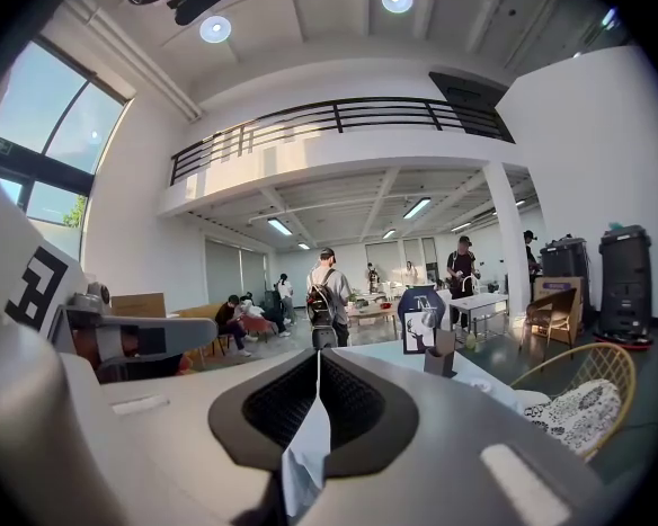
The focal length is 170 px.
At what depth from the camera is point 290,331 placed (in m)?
3.99

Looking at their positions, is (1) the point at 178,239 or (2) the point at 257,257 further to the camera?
(2) the point at 257,257

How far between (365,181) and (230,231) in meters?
3.60

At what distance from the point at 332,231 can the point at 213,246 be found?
3.05m

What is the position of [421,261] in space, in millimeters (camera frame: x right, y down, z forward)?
(2545, -39, 4365)

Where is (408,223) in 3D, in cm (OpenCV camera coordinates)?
(214.9, -107.1, 434.6)

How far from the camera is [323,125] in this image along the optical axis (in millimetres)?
2026

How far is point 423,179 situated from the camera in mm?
2718

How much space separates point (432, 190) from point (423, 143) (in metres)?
1.69

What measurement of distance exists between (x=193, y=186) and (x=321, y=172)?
1.93 meters

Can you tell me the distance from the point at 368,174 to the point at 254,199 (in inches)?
79.52

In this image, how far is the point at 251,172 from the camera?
75.05 inches

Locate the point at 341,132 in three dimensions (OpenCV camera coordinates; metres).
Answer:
(0.187, -1.773, 1.993)

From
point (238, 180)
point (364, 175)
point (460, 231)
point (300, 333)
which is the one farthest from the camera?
point (460, 231)

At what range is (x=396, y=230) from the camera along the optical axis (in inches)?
172.44

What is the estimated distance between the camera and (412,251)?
440.0cm

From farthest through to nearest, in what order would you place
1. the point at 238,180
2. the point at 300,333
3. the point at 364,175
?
the point at 300,333, the point at 364,175, the point at 238,180

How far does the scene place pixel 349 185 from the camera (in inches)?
110.44

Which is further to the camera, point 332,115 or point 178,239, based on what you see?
point 178,239

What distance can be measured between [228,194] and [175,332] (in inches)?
101.21

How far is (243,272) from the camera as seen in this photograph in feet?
15.30

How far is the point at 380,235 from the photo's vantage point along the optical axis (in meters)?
4.48

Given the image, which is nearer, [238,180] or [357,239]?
[238,180]
